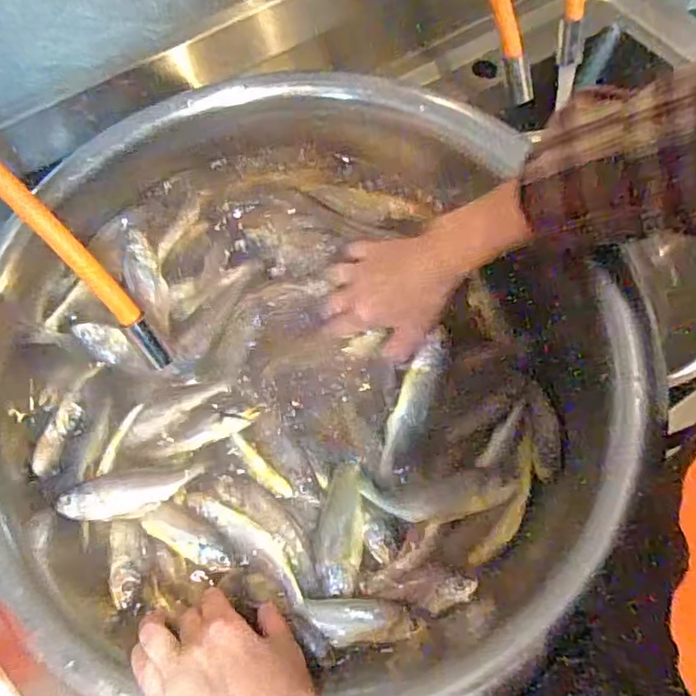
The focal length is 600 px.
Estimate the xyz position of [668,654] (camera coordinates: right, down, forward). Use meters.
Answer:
(0.172, 0.167, 0.338)

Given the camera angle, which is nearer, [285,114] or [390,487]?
[390,487]

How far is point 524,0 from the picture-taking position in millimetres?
835

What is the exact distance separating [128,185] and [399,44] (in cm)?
39.0

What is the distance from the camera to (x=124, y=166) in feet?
1.735

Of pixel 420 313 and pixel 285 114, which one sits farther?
pixel 285 114

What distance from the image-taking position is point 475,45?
2.534 ft

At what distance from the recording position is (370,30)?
0.694 metres

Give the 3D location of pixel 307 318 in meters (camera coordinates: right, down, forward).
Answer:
(-0.039, -0.026, 0.544)

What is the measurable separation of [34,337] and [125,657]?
0.274 metres

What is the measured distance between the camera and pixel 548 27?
82.5cm

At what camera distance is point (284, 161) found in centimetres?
57.0

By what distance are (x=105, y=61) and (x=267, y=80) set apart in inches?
6.36

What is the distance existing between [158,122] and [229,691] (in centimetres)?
44.9

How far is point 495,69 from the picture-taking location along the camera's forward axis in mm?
785

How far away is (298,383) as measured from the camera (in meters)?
0.521

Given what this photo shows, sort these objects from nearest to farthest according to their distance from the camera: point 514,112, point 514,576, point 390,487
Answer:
point 514,576 < point 390,487 < point 514,112

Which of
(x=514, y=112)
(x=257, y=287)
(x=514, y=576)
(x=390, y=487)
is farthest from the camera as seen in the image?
(x=514, y=112)

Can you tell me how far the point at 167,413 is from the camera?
502 millimetres

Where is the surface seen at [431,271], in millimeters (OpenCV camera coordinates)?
(63, -58, 475)

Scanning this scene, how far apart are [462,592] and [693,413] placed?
0.662ft

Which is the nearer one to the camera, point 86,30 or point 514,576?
point 514,576

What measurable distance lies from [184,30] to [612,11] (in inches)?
22.95
